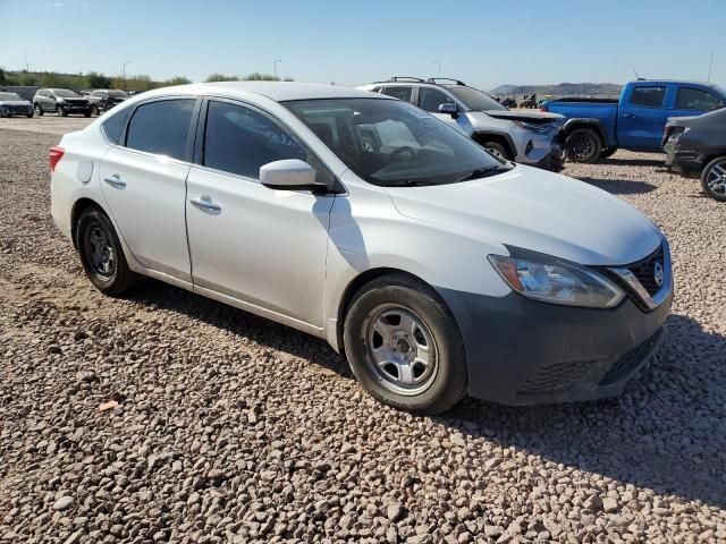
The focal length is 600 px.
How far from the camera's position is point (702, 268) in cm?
577

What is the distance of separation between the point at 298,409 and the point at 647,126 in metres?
12.3

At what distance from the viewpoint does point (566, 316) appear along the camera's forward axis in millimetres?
2738

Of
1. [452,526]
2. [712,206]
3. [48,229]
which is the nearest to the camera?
[452,526]

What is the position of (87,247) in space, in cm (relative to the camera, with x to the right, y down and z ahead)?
(-225, -20, 492)

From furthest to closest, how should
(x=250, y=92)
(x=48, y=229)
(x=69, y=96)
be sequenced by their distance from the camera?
1. (x=69, y=96)
2. (x=48, y=229)
3. (x=250, y=92)

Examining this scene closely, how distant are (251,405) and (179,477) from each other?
66cm

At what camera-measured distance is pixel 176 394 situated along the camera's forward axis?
3.43 m

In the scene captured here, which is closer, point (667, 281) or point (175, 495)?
point (175, 495)

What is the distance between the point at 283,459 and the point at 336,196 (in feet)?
4.59

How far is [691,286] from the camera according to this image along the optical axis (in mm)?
5219

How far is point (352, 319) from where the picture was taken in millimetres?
3225

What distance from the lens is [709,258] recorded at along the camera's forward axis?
6074mm

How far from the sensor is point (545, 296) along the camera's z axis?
9.02ft

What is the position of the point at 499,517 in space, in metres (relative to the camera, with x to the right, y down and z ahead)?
(0.57, 1.02, 2.50)

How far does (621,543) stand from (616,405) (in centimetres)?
109

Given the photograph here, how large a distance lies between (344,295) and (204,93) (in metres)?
1.82

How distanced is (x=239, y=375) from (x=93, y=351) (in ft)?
3.54

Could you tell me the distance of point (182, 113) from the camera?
4.16m

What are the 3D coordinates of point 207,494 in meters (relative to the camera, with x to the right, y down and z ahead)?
(-0.68, 0.97, 2.62)

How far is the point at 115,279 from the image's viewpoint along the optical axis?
4723 millimetres

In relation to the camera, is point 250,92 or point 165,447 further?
point 250,92
